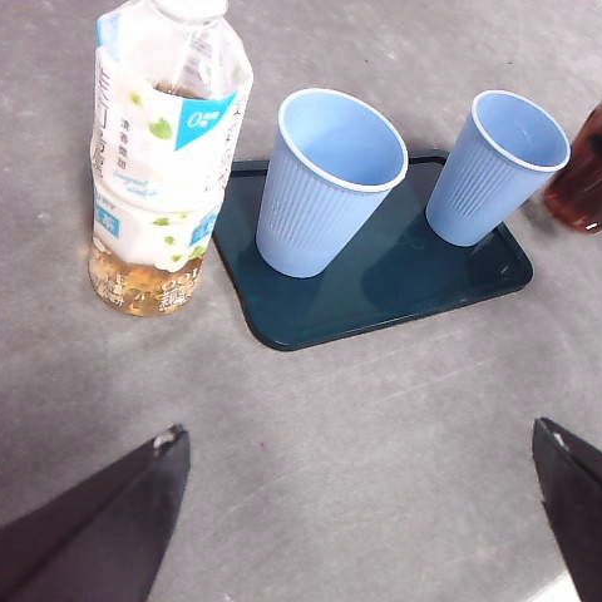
Q1. Filling the blank in 'the blue cup @ <492, 176> is to the ___ of the bottle @ <173, 75>', which word makes it true, right or left?
A1. right

Q2. From the camera's view, does putting your hand on the right side of the blue cup @ <492, 176> and pushing move the blue cup @ <492, 176> toward the bottle @ <173, 75>?
A2. yes

Q3. Would shoving the tray @ <396, 275> leftward bring it closer to the middle of the picture?
A3. yes

Q4. What sign is the tray @ <396, 275>'s horizontal offset from centre if rightward counts as positive, positive or negative?
A4. positive

